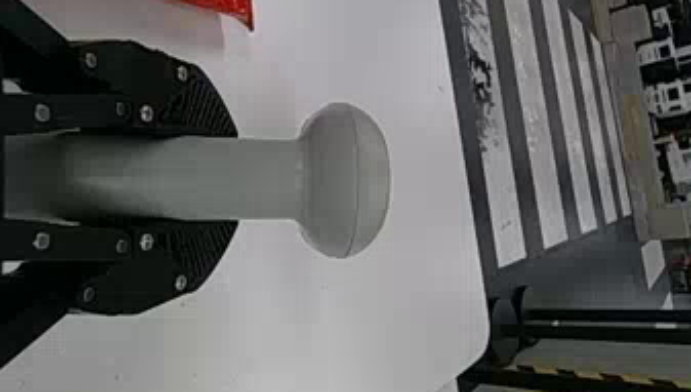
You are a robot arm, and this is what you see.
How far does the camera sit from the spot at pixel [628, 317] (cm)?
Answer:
Around 213 centimetres
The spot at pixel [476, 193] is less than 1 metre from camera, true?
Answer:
No
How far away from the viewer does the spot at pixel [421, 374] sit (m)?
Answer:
Around 0.43 metres
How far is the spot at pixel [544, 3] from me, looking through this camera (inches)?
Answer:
Around 145 inches
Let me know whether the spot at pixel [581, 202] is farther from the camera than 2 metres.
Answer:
Yes
